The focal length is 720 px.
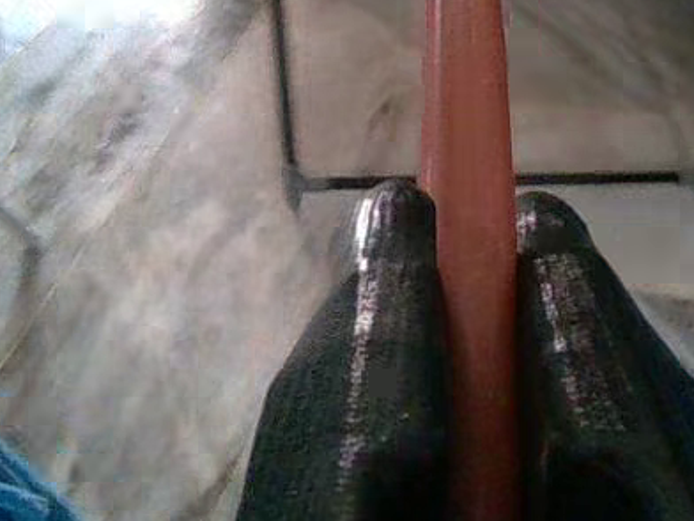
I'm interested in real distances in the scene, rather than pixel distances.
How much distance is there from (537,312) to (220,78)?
3.332 feet

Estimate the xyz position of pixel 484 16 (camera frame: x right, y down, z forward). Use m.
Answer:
(0.018, -0.032, 0.092)

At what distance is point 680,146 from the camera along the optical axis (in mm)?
926

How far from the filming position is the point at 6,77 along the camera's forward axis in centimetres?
104.7

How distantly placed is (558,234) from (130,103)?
3.315 ft

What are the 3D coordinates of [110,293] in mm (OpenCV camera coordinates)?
(-272, 37, 865)

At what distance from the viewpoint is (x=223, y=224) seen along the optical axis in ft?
2.967

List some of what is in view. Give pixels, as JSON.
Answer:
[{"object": "red plastic hanger", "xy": [464, 4]}]

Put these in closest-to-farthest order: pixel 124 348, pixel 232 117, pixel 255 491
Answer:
pixel 255 491 → pixel 124 348 → pixel 232 117

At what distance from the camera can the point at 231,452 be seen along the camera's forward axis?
30.11 inches

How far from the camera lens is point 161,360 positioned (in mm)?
821

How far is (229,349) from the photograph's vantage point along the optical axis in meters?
0.822

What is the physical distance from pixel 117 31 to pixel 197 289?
47.3cm

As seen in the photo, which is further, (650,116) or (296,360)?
(650,116)

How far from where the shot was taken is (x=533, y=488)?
6.1cm

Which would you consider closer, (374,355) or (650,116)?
(374,355)

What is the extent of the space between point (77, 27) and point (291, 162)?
1.556ft

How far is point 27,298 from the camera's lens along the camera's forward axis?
0.869 meters
